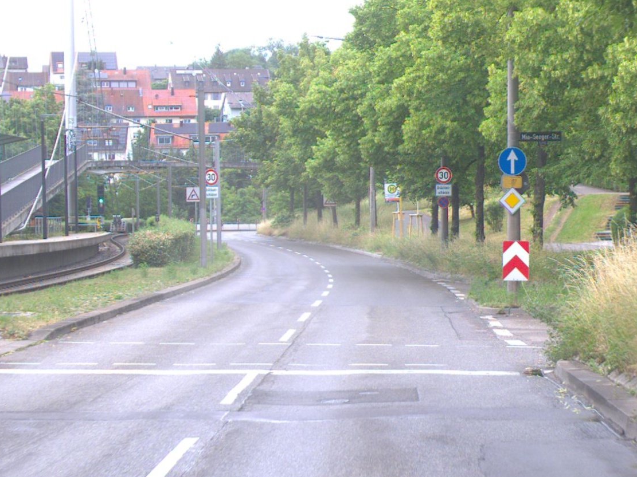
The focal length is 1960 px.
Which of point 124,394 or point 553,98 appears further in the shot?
point 553,98

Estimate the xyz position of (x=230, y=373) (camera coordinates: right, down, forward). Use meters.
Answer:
(-1.00, 1.53, 22.36)

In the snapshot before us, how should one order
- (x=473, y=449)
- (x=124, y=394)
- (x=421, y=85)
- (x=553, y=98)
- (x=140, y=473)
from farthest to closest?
(x=421, y=85) > (x=553, y=98) > (x=124, y=394) > (x=473, y=449) > (x=140, y=473)

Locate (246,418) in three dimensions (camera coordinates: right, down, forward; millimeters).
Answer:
(-625, 1546, 16990)

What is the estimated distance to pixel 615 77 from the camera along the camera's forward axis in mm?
36857

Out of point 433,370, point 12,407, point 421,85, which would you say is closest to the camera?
point 12,407

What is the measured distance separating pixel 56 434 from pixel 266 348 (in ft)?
38.4

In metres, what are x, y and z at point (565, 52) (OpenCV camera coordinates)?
(4.75, -3.57, 37.75)

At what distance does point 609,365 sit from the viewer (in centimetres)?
2023

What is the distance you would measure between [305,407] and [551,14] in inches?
816

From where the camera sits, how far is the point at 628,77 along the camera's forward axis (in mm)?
36764

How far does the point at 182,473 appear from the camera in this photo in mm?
12990

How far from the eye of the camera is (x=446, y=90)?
58755mm

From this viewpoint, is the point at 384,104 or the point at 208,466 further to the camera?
the point at 384,104

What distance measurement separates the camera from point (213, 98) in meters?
62.5

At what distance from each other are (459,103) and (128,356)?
34.6 meters

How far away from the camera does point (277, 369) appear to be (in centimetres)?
2331

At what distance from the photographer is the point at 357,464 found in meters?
13.4

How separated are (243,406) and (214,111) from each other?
147 feet

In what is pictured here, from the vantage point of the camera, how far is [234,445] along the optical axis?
48.1ft

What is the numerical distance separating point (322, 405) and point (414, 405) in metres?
0.99

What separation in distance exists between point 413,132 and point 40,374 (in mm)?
45103
